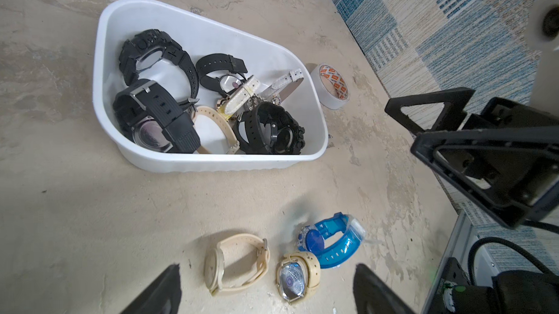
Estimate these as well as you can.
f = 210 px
Question: If paint floods the photo upward from the bottom, does the blue watch at column 332, row 255 stay clear of it longer than the metal buckle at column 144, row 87?
Answer: no

Question: If the right half of the photo were blacked out, could you still see the metal buckle?
Answer: yes

Question: Which way, rightward or leftward in the camera's view, must the blue watch at column 332, row 255 be slid to knock into the cream watch at column 214, row 259?
Answer: leftward

Question: To start with the leftmost of the two items in the image, which should the arm pick up, the cream watch at column 214, row 259 or the blue watch at column 332, row 255?
Answer: the cream watch

Question: With the least rotation, the arm should get the metal buckle off the edge of the image. Should the camera yaw right or left?
Answer: right

